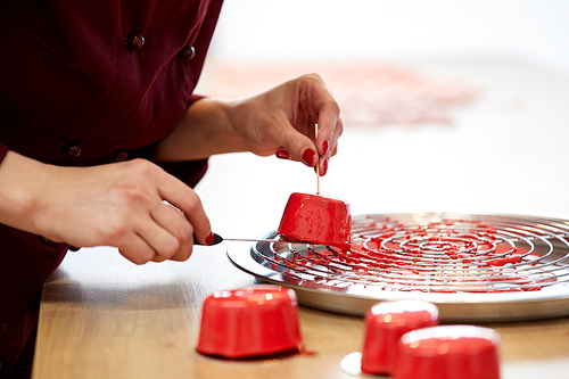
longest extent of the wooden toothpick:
3 inches.
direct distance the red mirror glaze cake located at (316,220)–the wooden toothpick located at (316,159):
4 inches.
